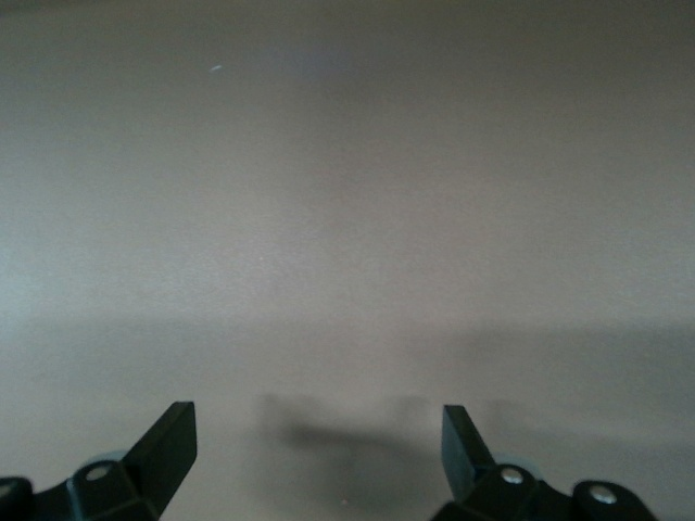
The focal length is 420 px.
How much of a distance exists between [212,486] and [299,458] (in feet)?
0.140

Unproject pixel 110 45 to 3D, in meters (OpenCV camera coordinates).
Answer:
(-0.130, -0.117, 0.225)

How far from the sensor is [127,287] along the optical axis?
0.672 ft

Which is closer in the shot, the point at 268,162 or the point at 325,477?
the point at 325,477

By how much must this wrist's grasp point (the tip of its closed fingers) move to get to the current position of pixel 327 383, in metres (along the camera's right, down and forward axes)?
(0.001, -0.008, 0.016)

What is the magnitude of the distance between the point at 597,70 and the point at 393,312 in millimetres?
132

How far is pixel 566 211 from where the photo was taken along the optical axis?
0.168 meters

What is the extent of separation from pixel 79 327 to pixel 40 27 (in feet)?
0.566

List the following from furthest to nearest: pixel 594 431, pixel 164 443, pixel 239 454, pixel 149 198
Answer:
pixel 149 198 > pixel 239 454 > pixel 594 431 > pixel 164 443

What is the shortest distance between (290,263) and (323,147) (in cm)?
5.5

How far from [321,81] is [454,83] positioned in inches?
2.39

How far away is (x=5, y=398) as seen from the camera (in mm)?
211

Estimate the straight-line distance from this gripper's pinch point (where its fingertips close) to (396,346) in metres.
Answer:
0.041

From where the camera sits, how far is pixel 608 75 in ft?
0.562

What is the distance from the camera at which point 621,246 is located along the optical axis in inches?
6.40

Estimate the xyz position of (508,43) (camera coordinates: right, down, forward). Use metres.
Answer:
(0.069, -0.095, 0.181)

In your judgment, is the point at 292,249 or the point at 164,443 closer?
the point at 164,443

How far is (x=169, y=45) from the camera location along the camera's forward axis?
0.712 ft

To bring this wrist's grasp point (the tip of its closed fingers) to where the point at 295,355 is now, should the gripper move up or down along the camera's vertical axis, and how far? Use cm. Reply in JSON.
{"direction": "up", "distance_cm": 1.9}

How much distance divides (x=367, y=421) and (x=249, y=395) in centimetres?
5.4

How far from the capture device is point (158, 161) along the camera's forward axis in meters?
0.210

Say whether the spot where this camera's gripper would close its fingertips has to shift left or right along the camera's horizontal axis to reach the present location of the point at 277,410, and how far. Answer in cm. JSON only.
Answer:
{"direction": "left", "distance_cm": 2.1}

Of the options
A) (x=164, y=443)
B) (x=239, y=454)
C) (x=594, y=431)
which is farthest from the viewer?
(x=239, y=454)

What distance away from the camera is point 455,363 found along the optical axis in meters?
0.170

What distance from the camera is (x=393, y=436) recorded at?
0.562 feet

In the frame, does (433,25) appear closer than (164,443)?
No

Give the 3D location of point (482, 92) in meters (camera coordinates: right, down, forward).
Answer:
(0.057, -0.073, 0.181)
